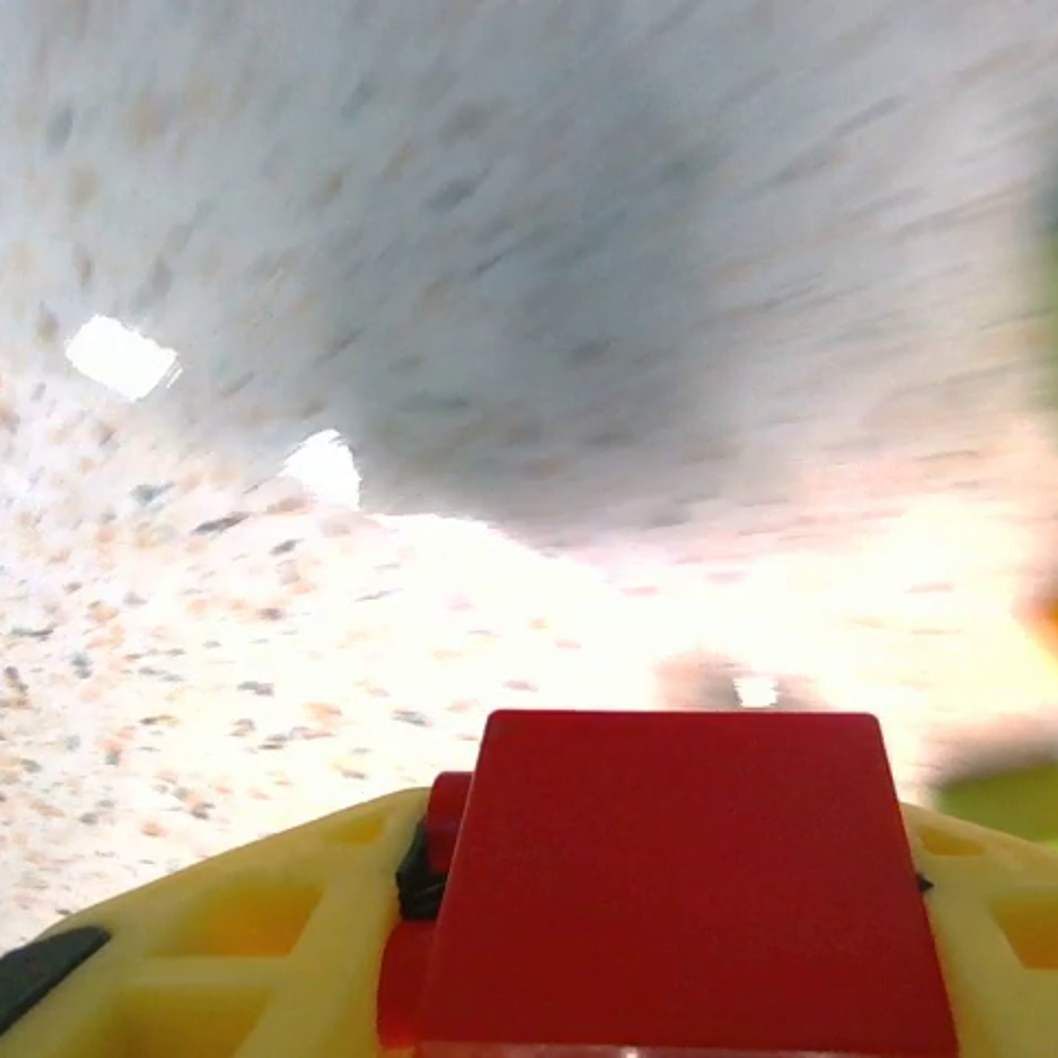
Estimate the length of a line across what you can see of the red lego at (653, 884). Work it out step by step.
Actual size ≈ 3.7 cm
Endpoints: (448, 884), (915, 884)
Size in pixels = 915 - 448 = 467 px
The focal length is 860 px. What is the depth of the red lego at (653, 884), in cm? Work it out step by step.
Depth = focal length · actual size / size in pixels = 860 · 3.7 / 467 = 6.8 cm
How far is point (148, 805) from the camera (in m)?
0.138
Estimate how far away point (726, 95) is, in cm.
10.3
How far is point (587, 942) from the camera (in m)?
0.062
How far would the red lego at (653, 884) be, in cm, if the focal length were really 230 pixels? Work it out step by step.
Depth = focal length · actual size / size in pixels = 230 · 3.7 / 467 = 1.8 cm
